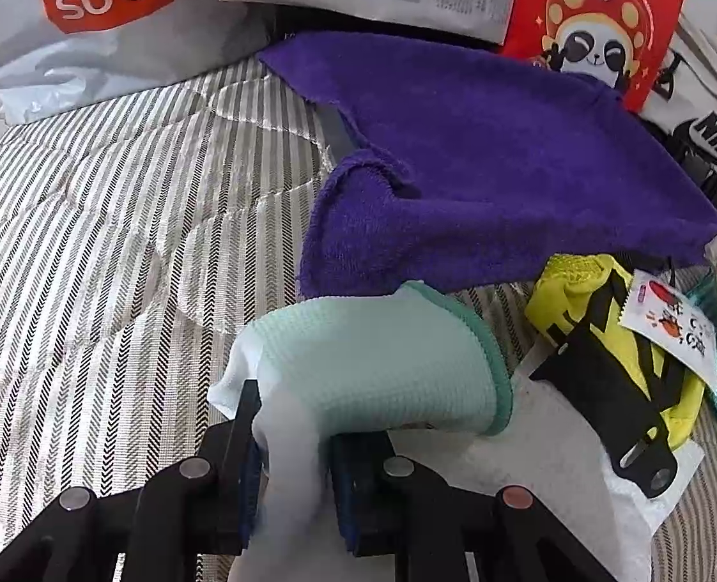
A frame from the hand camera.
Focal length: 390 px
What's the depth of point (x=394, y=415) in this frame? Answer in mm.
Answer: ~93 mm
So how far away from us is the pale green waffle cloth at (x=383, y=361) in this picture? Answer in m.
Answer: ~0.100 m
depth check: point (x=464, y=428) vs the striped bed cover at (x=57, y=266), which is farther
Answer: the striped bed cover at (x=57, y=266)
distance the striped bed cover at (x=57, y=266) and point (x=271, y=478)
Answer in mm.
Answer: ~142 mm
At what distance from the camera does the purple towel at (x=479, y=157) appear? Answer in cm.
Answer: ~23.0 cm
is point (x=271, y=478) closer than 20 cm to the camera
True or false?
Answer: true
